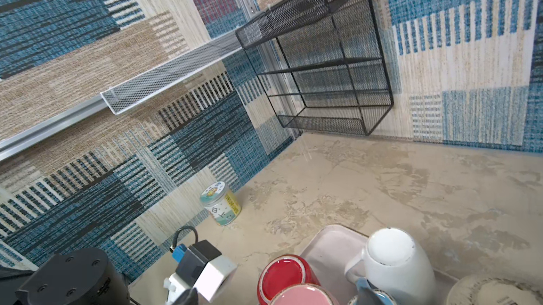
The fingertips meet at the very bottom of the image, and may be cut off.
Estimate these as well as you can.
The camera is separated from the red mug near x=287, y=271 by 34.1 cm.
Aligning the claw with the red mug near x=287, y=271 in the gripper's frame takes 1.2 cm right and 18.7 cm down.
